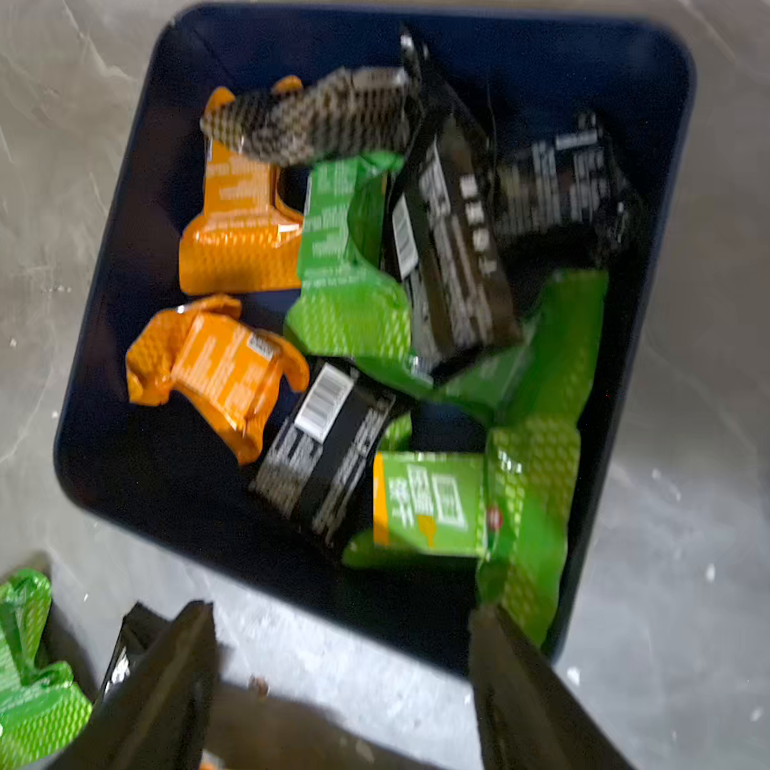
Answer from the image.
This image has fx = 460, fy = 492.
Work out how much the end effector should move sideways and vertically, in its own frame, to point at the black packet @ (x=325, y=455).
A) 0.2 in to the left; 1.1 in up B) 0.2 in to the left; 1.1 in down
B

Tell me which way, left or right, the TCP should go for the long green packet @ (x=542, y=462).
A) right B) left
A

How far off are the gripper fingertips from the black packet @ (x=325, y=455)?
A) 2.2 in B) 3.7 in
B

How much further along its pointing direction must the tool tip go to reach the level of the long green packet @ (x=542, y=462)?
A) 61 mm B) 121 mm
A

